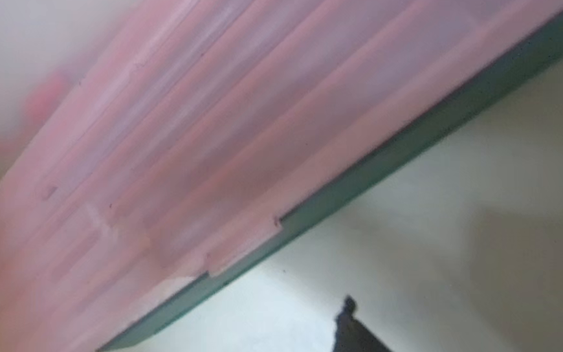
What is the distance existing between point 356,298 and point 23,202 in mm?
120

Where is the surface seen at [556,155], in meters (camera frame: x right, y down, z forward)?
(0.066, -0.007, 0.141)

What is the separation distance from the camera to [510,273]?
146mm

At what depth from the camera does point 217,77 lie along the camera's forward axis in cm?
11.9

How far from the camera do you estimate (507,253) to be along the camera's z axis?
146 millimetres

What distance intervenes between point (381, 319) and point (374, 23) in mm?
88

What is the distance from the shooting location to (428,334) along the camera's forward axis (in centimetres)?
15.3

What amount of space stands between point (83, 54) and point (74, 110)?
0.030 meters

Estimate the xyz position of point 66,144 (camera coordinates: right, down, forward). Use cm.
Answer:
(-7.4, -0.9, 14.0)

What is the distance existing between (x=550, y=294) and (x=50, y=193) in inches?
5.76

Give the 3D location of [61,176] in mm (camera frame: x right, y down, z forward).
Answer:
(-77, 2, 143)

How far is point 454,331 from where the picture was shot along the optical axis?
151 millimetres

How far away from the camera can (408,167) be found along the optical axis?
154 mm

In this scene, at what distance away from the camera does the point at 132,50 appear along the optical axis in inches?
4.94

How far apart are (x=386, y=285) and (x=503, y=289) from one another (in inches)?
1.11

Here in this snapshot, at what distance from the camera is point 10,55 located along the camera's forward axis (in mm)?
150

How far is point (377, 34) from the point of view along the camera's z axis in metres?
0.105
